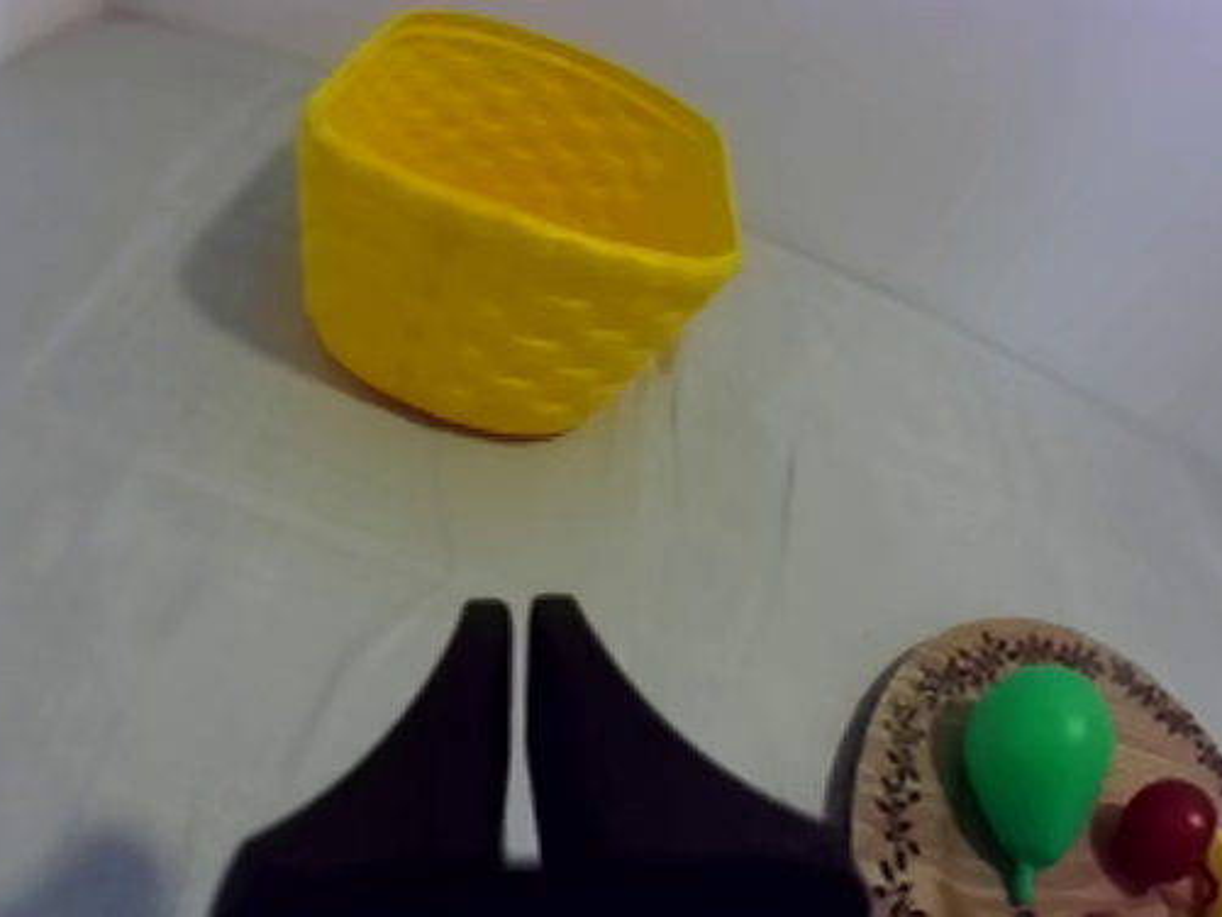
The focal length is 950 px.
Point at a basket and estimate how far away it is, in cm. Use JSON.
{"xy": [513, 230], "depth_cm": 34.0}
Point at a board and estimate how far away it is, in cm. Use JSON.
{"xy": [903, 779], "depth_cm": 34.8}
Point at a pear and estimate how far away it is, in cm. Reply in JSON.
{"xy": [1032, 754], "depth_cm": 32.3}
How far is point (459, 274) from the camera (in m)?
0.358
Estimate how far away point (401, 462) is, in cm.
40.5
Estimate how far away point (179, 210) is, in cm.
48.4
